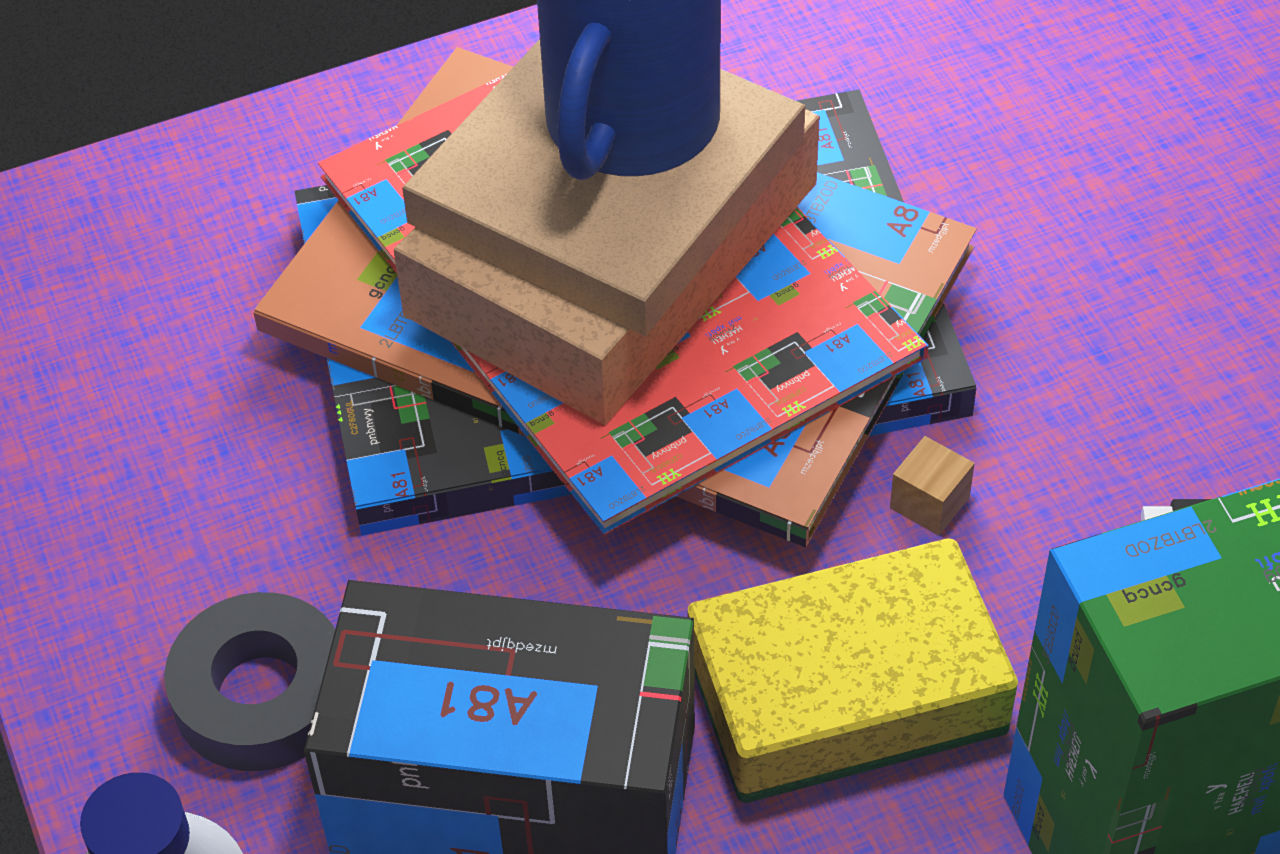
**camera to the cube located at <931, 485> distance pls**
38.1 inches or so.

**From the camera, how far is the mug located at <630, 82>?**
I'd estimate 36.2 inches.

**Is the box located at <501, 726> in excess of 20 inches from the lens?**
yes

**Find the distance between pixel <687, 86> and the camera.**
It's roughly 36.7 inches from the lens.

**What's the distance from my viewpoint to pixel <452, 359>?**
Roughly 39.4 inches from the viewpoint.

